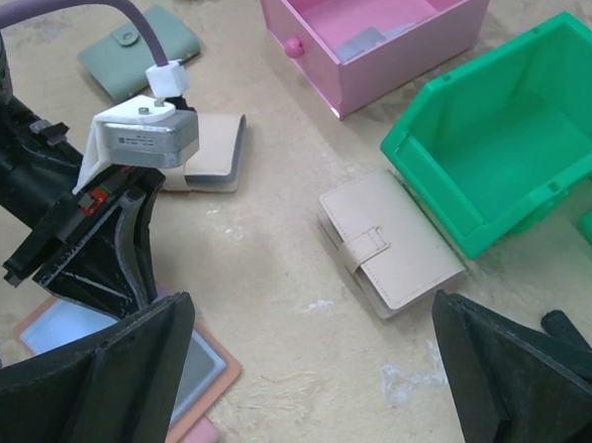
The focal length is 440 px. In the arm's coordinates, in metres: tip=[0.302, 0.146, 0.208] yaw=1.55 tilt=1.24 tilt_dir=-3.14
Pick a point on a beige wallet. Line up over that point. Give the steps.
Beige wallet: pixel (398, 258)
Where the gripper would land: (332, 386)
Offset right in the picture ≈ 0.052 m
Offset up in the picture ≈ 0.083 m
Picture right, in the arm's axes = (cos(yaw), sin(yaw)) = (cos(1.55), sin(1.55)) = (0.021, 1.000)
Picture up, in the arm's axes = (-sin(yaw), cos(yaw)) = (-1.000, 0.021)
Move = offset right * picture right + offset up * picture up = 0.052 * (0.021, 1.000) + 0.083 * (-1.000, 0.021) = (-0.082, 0.054) m
New position = tip + move = (0.302, 0.146) + (-0.082, 0.054) = (0.220, 0.200) m
Distance to move = sqrt((-0.082)^2 + 0.054^2) = 0.098 m
Lined up before moving (within 0.02 m)? 0.098 >= 0.02, so no
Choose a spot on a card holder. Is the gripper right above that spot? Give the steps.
Card holder: pixel (116, 59)
Where the gripper would land: (332, 386)
Offset right in the picture ≈ -0.209 m
Offset up in the picture ≈ 0.309 m
Picture right, in the arm's axes = (cos(yaw), sin(yaw)) = (cos(1.55), sin(1.55)) = (0.021, 1.000)
Picture up, in the arm's axes = (-sin(yaw), cos(yaw)) = (-1.000, 0.021)
Move = offset right * picture right + offset up * picture up = -0.209 * (0.021, 1.000) + 0.309 * (-1.000, 0.021) = (-0.313, -0.203) m
New position = tip + move = (0.302, 0.146) + (-0.313, -0.203) = (-0.011, -0.057) m
Distance to move = sqrt((-0.313)^2 + (-0.203)^2) = 0.373 m
Lined up (within 0.02 m)? 0.373 >= 0.02, so no
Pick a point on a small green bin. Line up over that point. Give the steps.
Small green bin: pixel (529, 122)
Where the gripper would land: (332, 386)
Offset right in the picture ≈ 0.189 m
Offset up in the picture ≈ 0.222 m
Picture right, in the arm's axes = (cos(yaw), sin(yaw)) = (cos(1.55), sin(1.55)) = (0.021, 1.000)
Picture up, in the arm's axes = (-sin(yaw), cos(yaw)) = (-1.000, 0.021)
Move = offset right * picture right + offset up * picture up = 0.189 * (0.021, 1.000) + 0.222 * (-1.000, 0.021) = (-0.218, 0.194) m
New position = tip + move = (0.302, 0.146) + (-0.218, 0.194) = (0.084, 0.340) m
Distance to move = sqrt((-0.218)^2 + 0.194^2) = 0.292 m
Lined up before moving (within 0.02 m)? 0.292 >= 0.02, so no
